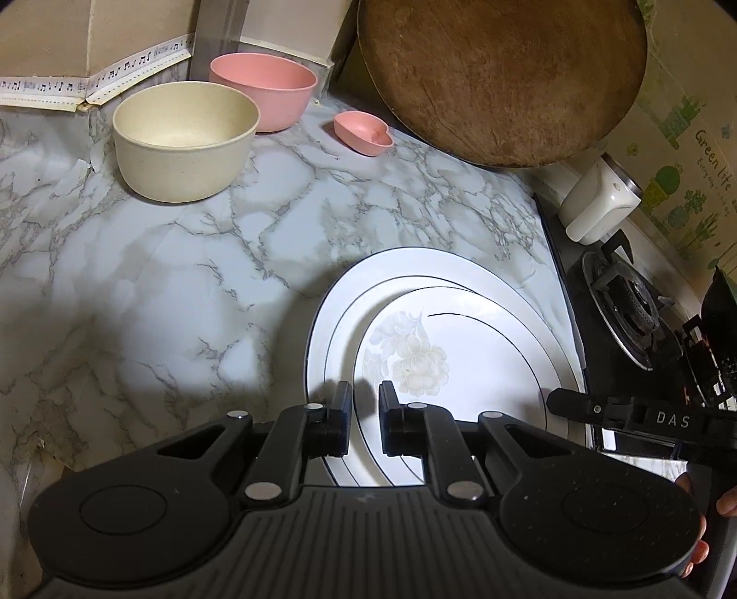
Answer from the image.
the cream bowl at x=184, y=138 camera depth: 24.5 cm.
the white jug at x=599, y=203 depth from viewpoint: 36.4 cm.
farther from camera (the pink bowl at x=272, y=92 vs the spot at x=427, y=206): The spot at x=427, y=206.
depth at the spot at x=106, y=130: 19.8 cm.
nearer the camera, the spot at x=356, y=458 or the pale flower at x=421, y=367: The spot at x=356, y=458.
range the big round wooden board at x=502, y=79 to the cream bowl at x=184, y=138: 36.3 cm.
